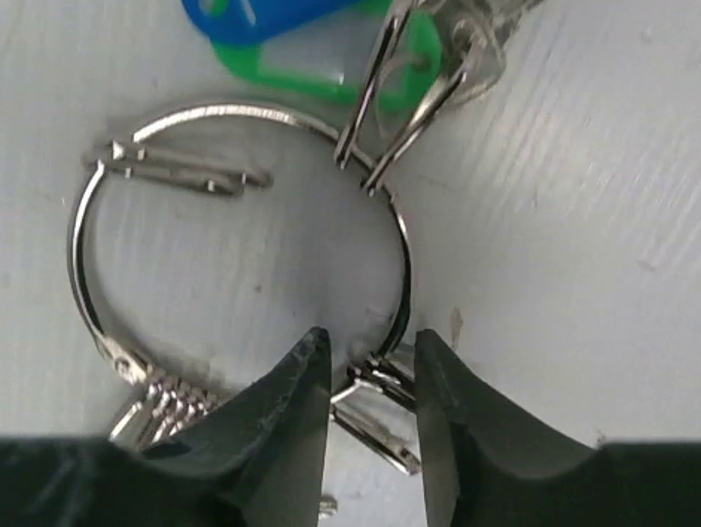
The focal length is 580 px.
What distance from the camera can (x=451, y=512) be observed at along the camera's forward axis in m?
0.076

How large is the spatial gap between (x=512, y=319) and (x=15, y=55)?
13.0cm

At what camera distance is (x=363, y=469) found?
168 mm

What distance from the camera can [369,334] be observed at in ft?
0.495

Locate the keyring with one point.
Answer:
[76,262]

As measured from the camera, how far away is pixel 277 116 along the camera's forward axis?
0.130 metres

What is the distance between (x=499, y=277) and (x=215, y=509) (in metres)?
0.108

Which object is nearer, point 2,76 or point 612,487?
point 612,487

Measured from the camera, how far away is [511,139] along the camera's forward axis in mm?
131

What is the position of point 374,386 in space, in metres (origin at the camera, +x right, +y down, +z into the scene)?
(0.007, 0.033, 0.156)

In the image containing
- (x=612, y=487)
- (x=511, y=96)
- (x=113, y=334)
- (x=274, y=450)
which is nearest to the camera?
(x=612, y=487)

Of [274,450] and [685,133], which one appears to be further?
[685,133]

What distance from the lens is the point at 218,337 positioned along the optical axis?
0.152 m

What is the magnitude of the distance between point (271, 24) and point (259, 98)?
1.6cm

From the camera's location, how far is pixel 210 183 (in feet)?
0.448

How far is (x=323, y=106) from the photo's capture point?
0.129 m

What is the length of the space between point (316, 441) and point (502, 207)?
70 millimetres

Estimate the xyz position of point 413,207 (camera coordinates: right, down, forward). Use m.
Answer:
(0.015, -0.013, 0.137)
